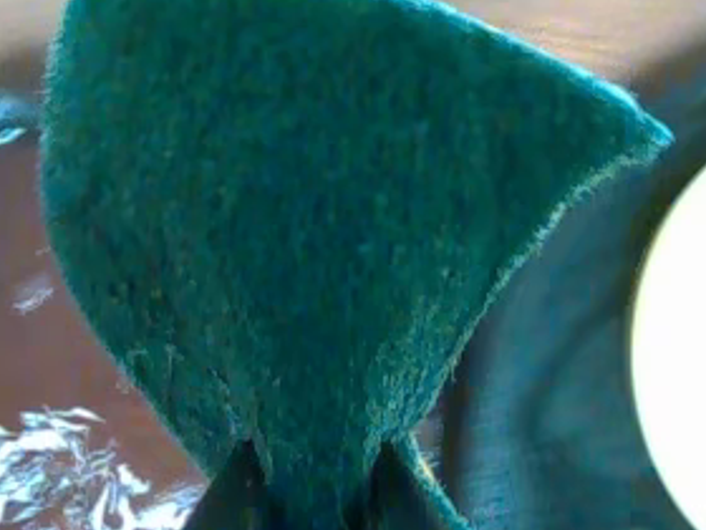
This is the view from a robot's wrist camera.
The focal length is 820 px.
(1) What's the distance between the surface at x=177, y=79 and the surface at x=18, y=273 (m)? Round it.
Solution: About 0.20m.
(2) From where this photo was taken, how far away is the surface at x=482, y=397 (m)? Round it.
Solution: The surface at x=482, y=397 sits about 0.31m away.
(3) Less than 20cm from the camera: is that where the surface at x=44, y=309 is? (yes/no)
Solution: No.
